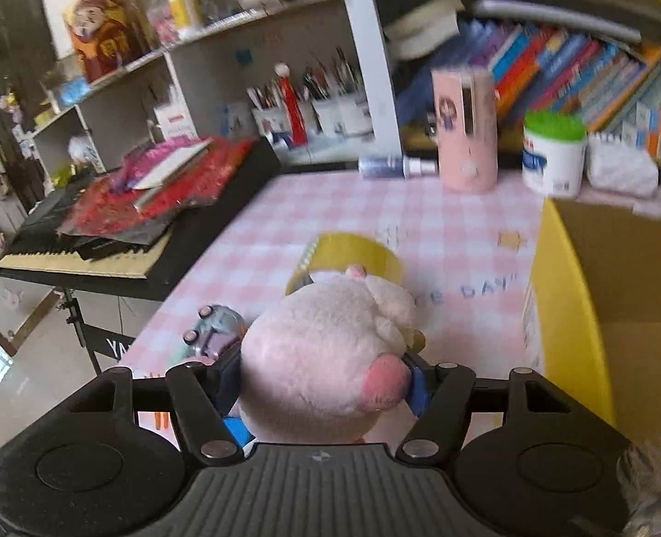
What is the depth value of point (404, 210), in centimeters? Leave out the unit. 43.1
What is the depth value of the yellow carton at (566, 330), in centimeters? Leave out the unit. 14.3
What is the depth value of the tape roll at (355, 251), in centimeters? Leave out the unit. 25.4
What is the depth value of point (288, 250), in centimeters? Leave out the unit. 41.4
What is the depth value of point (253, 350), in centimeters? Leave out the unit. 11.5
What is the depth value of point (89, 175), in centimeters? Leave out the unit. 89.9
